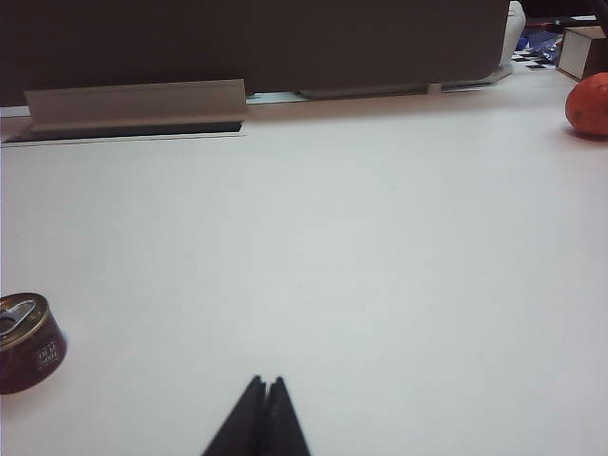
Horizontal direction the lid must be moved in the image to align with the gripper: right.
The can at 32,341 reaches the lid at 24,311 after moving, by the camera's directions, 1.5 cm to the left, 1.6 cm up and 1.5 cm forward.
